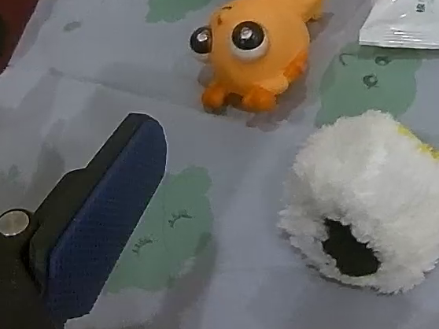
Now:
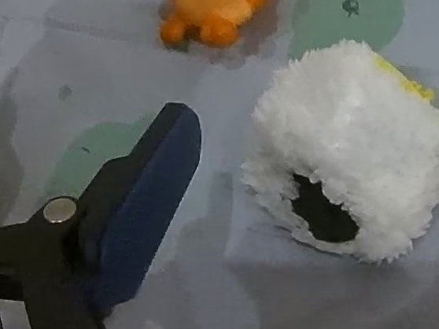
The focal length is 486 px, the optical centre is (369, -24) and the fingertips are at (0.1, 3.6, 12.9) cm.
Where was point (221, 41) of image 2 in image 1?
[260, 107]
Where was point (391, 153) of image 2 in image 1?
[409, 201]
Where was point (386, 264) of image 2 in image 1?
[402, 294]
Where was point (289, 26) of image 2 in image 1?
[317, 96]
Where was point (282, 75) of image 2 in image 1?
[318, 137]
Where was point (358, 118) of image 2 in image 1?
[384, 172]
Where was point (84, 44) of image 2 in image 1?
[130, 102]
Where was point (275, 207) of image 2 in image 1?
[307, 247]
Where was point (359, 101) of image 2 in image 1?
[384, 158]
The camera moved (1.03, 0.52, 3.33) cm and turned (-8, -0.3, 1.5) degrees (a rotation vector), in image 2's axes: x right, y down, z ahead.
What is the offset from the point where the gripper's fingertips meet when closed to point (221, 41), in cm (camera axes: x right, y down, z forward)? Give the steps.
Match in image 1: (260, 107)
Lens distortion: small
Corrected for the turn = (260, 107) rotated by (8, 0.3, -1.5) degrees = (268, 39)
Disparity in x = 268 - 221 = 47 px
Pixels from centre = 268 - 369 = -101 px
Depth = (focal length * move right - pixels from centre * move ahead) / disparity = (486 * 1.03 - (-101) * 3.33) / 47 = (500.58 - (-336.33)) / 47 = 836.91 / 47 = 17.8 cm
Right of the camera: about -5.6 cm
Down from the camera: about 2.4 cm
Offset = (right, down, depth) - fingertips = (-5.6, 2.4, 17.8) - (0.1, 3.6, 12.9) = (-5.7, -1.2, 4.9) cm
If I closed now, would that point be between the fingertips? no
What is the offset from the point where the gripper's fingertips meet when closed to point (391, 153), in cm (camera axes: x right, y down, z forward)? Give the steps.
Match in image 1: (409, 201)
Lens distortion: too large to triangulate
Estimated depth: about 13.1 cm
Right of the camera: about 0.6 cm
Down from the camera: about 5.0 cm
Offset = (right, down, depth) - fingertips = (0.6, 5.0, 13.1) - (0.1, 3.6, 12.9) = (0.5, 1.4, 0.2) cm
If I closed now, would that point be between the fingertips? maybe
